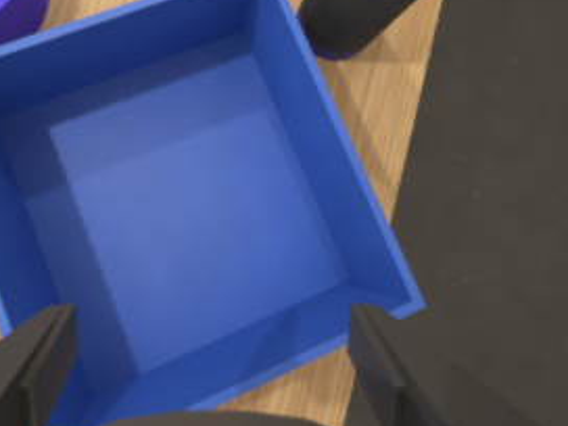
**is the point at (174, 285) nearer to camera compared to the point at (512, 234)
[a] Yes
[b] No**
a

**What distance is there between the bin at pixel (168, 197) and the point at (193, 399)?
[a] 217 millimeters
[b] 68 millimeters
[c] 121 millimeters**
c

**Determine whether the point at (128, 24) or the point at (383, 180) is closer to the camera.
[a] the point at (383, 180)
[b] the point at (128, 24)**
b

